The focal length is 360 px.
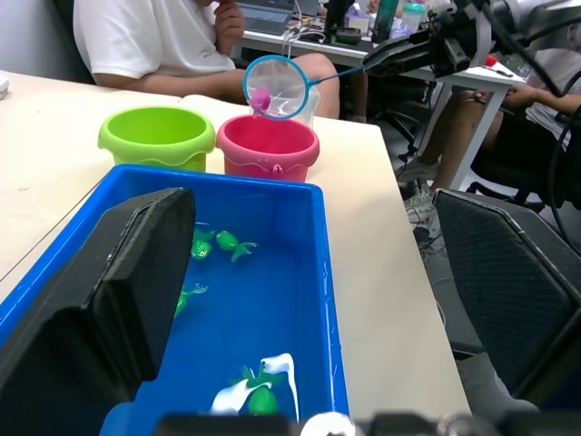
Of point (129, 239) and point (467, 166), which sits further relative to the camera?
point (467, 166)

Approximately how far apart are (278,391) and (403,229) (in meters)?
0.273

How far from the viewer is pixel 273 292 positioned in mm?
313

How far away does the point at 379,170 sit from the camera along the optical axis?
54.0 cm

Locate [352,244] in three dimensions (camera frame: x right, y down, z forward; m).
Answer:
(0.072, 0.031, 0.404)

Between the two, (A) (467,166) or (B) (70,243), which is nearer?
(B) (70,243)

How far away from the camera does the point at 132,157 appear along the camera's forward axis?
343 millimetres

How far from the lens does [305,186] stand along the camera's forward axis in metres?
0.329

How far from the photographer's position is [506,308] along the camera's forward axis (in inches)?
2.72

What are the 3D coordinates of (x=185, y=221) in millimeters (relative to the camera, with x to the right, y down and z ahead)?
(-26, 1, 90)

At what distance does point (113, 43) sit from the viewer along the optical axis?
720mm

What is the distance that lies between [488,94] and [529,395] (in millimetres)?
1423

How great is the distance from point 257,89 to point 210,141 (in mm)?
93

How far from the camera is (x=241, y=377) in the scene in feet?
0.798

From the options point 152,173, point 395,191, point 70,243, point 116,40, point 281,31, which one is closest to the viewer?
point 70,243

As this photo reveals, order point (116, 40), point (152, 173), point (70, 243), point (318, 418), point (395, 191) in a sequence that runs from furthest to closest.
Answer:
point (116, 40) → point (395, 191) → point (152, 173) → point (70, 243) → point (318, 418)

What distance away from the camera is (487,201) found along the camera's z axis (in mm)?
80

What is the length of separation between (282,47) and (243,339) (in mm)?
1063

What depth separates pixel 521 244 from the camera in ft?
0.215

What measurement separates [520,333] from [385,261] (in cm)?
33.2

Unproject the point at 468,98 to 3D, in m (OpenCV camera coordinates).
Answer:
(0.687, -0.452, 1.344)

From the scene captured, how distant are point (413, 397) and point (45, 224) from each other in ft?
1.264

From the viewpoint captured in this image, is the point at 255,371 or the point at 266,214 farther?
the point at 266,214
